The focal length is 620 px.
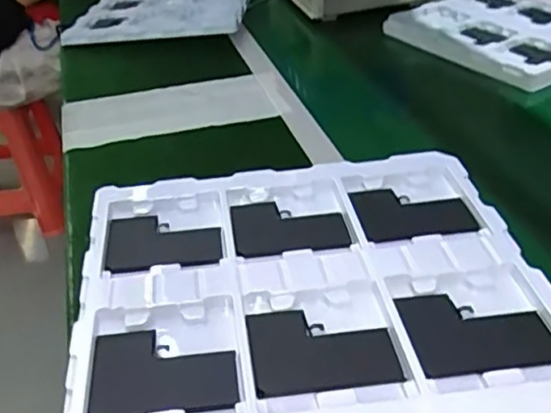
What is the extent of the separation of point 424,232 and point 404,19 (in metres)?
0.742

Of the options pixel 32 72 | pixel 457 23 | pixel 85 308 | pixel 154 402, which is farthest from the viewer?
pixel 32 72

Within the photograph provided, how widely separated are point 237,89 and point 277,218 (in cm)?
50.2

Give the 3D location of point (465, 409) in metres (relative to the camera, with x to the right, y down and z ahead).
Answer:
(0.105, 0.113, 0.348)

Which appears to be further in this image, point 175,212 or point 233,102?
point 233,102

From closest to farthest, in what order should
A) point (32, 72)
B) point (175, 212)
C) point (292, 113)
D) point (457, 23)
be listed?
point (175, 212) < point (292, 113) < point (457, 23) < point (32, 72)

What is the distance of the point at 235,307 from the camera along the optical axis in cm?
41.7

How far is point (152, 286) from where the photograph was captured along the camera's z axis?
1.433ft

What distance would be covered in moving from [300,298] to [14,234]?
1.602 meters

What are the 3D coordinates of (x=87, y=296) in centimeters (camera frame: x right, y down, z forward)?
(-13.3, 6.3, 42.9)

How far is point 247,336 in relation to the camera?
40.5 centimetres

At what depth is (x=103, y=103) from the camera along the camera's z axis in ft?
2.910

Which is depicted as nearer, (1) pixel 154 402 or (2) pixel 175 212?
(1) pixel 154 402

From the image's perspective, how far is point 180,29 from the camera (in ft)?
3.726

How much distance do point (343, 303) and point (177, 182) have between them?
0.642ft

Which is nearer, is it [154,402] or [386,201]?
[154,402]

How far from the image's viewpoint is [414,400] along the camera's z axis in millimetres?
354

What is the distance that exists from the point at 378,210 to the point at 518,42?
63.3 centimetres

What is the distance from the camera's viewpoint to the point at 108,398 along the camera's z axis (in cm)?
36.1

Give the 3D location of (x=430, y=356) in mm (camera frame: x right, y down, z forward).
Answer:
(95, 92, 383)

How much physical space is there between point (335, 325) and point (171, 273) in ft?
0.413

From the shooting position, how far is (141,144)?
2.752ft

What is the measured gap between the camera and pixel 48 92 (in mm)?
1596
